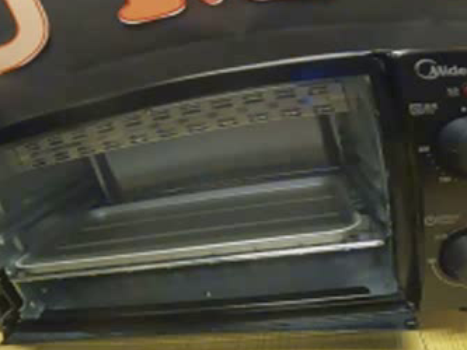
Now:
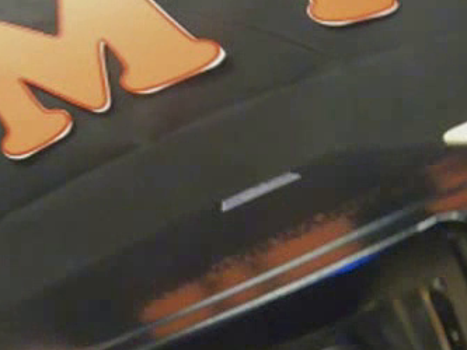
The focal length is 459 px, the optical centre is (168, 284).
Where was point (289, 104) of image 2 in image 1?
[373, 41]
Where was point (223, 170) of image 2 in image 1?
hidden
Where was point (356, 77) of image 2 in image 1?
[438, 38]
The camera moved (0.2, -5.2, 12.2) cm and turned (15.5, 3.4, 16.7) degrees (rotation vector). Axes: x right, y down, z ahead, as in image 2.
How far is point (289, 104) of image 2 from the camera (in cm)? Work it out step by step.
Same point in image 1: (373, 41)
Lens distortion: too large to triangulate
Estimated depth ≈ 60.4 cm
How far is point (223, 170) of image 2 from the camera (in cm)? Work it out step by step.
Same point in image 1: hidden, so can't triangulate
Estimated depth ≈ 65.1 cm
